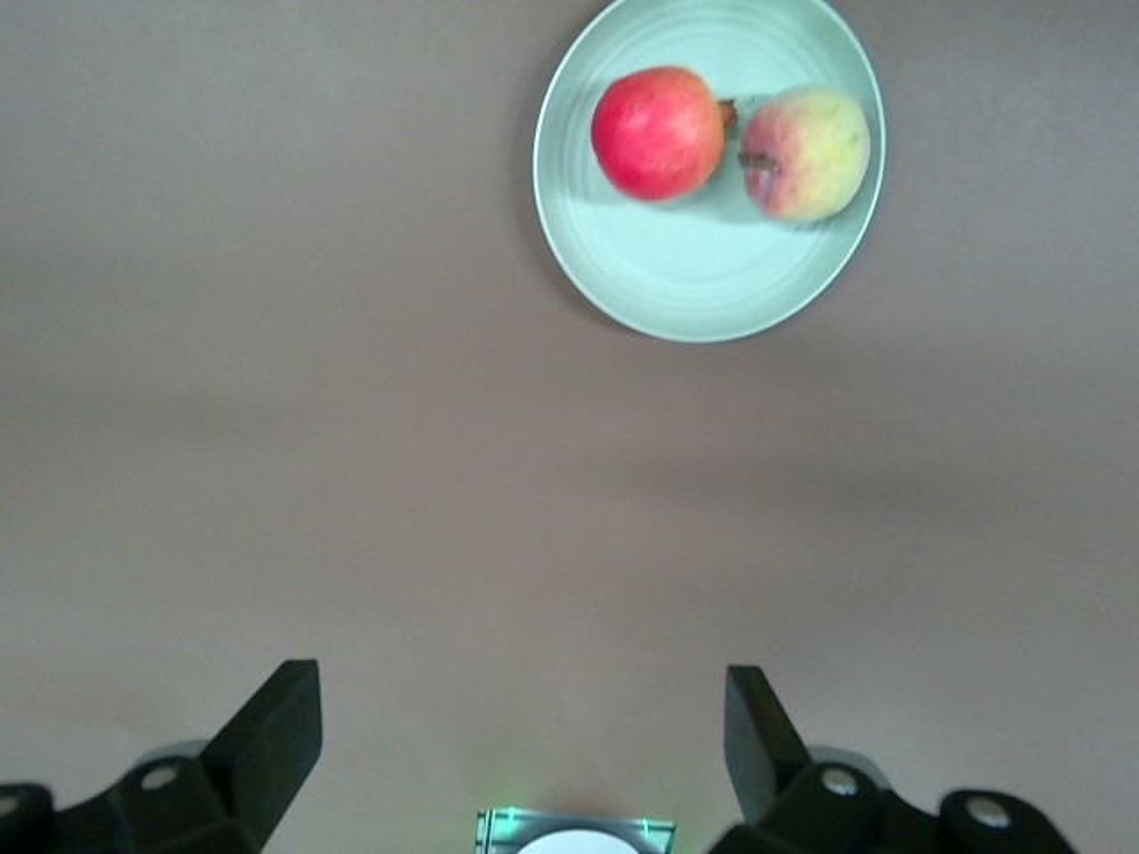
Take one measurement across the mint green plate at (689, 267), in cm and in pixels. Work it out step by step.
Real span ~ 22.4 cm
Opposite edges: (534, 170), (881, 170)
Span in the image = 881 - 534 = 347 px
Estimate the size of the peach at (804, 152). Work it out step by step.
Real span ~ 7.5 cm
Opposite edges: (804, 86), (804, 221)
Span in the image = 221 - 86 = 135 px
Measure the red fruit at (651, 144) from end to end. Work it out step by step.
Real span ~ 7.4 cm
Opposite edges: (628, 192), (688, 71)
Span in the image = sqrt((688 - 628)**2 + (192 - 71)**2) = 135 px
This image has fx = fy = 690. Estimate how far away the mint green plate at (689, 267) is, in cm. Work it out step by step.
Depth = focal length * real span / span in the image = 690 * 22.4 / 347 = 44.5 cm
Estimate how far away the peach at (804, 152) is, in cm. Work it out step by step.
Depth = focal length * real span / span in the image = 690 * 7.5 / 135 = 38.3 cm
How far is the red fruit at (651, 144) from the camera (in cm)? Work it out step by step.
Depth = focal length * real span / span in the image = 690 * 7.4 / 135 = 37.8 cm
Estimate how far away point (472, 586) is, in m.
0.58
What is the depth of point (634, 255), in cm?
47.6
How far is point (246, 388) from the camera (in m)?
0.52
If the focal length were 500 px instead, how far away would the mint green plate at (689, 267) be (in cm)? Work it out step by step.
Depth = focal length * real span / span in the image = 500 * 22.4 / 347 = 32.3 cm
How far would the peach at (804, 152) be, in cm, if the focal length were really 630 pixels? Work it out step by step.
Depth = focal length * real span / span in the image = 630 * 7.5 / 135 = 35.0 cm
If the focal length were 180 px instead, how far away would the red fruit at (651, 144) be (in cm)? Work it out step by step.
Depth = focal length * real span / span in the image = 180 * 7.4 / 135 = 9.9 cm
